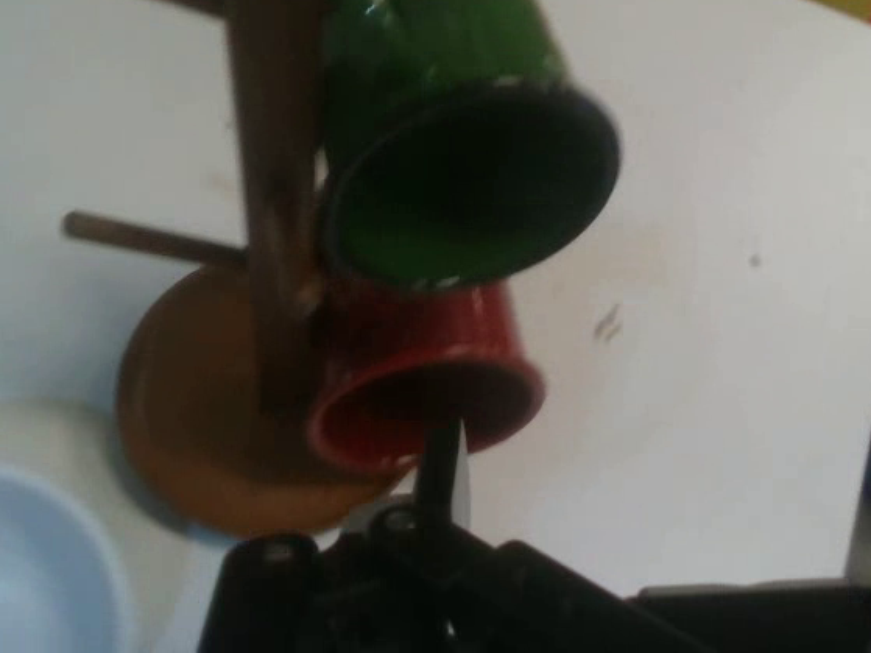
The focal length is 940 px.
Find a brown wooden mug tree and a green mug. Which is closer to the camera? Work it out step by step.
Brown wooden mug tree: pixel (220, 365), depth ≈ 45.0 cm
Green mug: pixel (472, 162), depth ≈ 32.2 cm
Comparison: 32.2 < 45.0
Answer: green mug
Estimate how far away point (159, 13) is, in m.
0.571
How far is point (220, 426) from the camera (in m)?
0.437
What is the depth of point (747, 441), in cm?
50.2
